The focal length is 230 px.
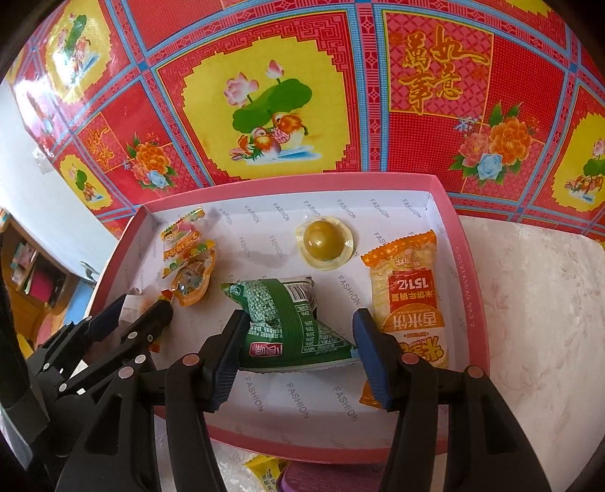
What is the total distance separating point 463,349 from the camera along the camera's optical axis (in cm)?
9.6

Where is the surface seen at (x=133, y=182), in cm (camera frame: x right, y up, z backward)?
(-19.0, 7.9, -20.0)

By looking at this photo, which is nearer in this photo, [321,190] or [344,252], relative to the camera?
[344,252]

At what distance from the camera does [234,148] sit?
6.26 inches

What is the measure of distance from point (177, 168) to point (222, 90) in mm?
93

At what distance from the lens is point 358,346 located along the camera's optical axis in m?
0.102

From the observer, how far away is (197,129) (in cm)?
14.4

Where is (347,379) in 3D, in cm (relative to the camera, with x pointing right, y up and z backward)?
(2.4, -6.9, -11.4)

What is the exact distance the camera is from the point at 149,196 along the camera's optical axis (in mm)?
220

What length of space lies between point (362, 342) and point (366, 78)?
0.457 feet

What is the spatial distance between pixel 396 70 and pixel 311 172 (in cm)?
9.9

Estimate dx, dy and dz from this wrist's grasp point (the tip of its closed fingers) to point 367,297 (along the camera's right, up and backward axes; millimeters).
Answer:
(38, 10, -8)

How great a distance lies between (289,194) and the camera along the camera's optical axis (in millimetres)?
182

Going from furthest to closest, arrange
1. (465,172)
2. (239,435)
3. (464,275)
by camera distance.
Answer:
(465,172), (464,275), (239,435)

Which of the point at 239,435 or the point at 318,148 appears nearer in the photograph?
the point at 239,435

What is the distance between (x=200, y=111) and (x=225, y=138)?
3.0cm

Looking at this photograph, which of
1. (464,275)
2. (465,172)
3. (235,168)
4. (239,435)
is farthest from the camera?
(235,168)

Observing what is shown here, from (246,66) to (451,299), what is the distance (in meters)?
0.186

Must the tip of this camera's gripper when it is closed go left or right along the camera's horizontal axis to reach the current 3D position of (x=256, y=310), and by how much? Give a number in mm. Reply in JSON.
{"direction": "left", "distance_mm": 23}

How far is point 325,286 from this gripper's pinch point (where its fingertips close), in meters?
0.027

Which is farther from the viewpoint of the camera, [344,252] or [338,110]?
[344,252]

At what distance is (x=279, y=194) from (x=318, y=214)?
0.118 feet

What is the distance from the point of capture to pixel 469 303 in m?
0.100

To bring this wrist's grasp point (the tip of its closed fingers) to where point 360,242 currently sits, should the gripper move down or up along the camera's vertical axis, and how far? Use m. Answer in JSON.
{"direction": "up", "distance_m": 0.045}

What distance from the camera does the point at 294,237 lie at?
0.173m

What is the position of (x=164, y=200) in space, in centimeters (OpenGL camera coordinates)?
(-13.7, 5.2, -19.4)

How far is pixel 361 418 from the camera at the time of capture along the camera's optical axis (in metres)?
0.100
